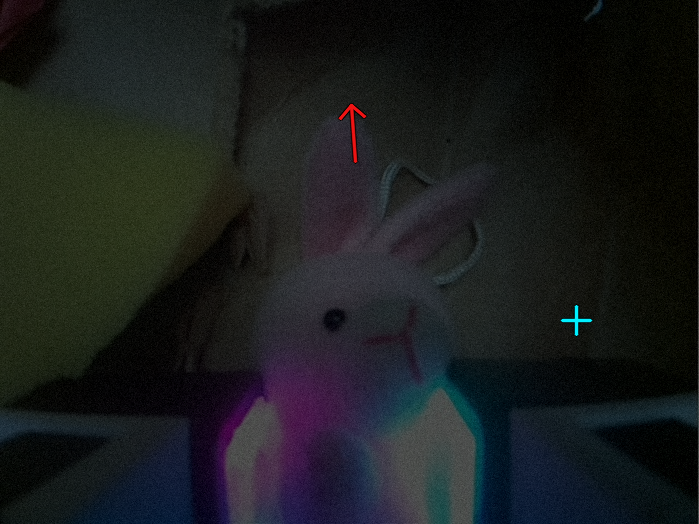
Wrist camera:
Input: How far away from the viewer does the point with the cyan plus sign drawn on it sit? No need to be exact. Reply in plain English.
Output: Along the camera's viewing axis, the point with the cyan plus sign drawn on it is 7 cm out.
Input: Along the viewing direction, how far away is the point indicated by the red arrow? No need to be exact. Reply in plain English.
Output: In camera coordinates, the point indicated by the red arrow has a depth of 8 cm.
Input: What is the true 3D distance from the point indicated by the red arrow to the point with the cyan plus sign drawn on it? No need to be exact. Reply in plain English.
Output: The Euclidean distance from the point indicated by the red arrow to the point with the cyan plus sign drawn on it measures 7 cm.
